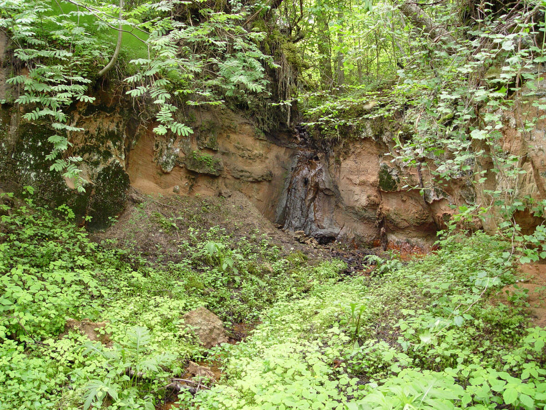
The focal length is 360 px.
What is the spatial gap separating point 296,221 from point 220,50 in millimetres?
5314

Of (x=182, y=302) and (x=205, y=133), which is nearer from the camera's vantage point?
(x=182, y=302)

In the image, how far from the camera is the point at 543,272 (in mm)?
4543

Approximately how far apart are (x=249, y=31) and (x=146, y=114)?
3.85 m

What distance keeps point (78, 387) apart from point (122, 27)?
6.97 meters

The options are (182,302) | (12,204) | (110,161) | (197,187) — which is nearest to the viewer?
(182,302)

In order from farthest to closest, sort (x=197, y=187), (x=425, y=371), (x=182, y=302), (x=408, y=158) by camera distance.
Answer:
(x=197, y=187) → (x=182, y=302) → (x=408, y=158) → (x=425, y=371)

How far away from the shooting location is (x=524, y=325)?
374 cm

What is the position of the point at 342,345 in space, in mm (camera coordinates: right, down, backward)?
(789, 1586, -4094)

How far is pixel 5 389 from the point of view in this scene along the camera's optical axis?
3.13 metres

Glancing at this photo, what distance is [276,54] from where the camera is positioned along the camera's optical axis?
34.1 ft

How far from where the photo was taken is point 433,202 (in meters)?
9.66

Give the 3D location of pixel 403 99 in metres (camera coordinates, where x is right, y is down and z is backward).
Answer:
(2.38, -1.93, -6.60)

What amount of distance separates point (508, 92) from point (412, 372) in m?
3.67

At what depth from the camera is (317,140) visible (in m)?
11.5

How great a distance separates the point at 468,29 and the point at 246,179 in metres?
6.82

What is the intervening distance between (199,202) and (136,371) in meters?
6.11

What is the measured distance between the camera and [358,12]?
28.4 feet

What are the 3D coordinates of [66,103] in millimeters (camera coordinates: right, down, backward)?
(-3775, -1848, -6613)

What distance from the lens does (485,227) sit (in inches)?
225

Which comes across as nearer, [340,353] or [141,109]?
[340,353]

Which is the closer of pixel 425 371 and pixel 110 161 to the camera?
pixel 425 371

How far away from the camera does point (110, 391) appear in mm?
3068
